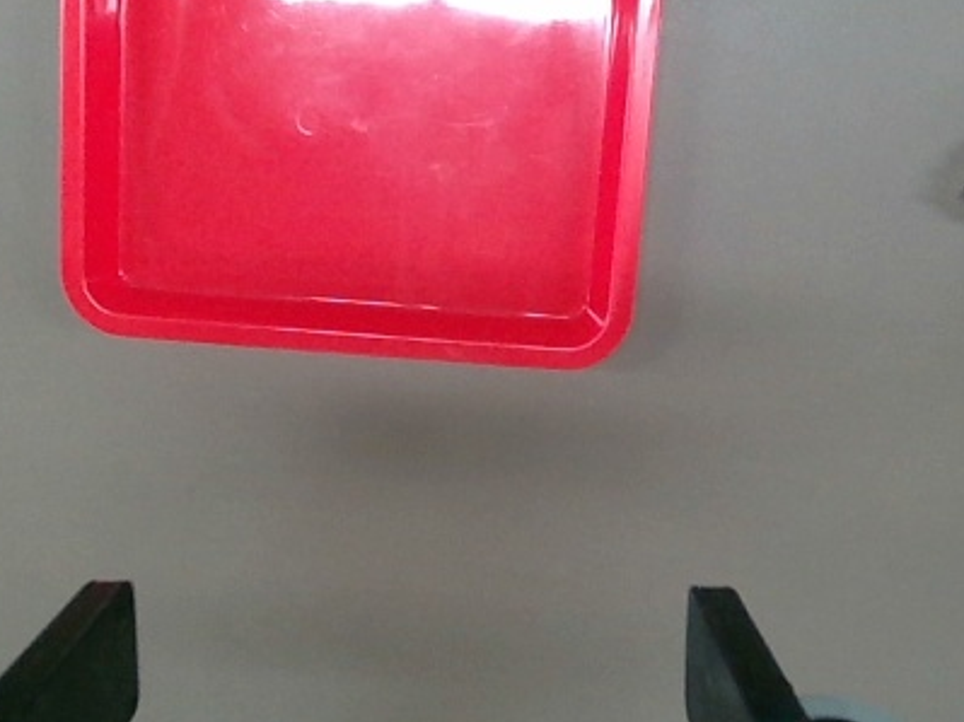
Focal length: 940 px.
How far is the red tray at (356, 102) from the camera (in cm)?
52.8
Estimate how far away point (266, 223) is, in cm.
56.2
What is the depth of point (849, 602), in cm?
59.0
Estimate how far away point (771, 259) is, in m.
0.56
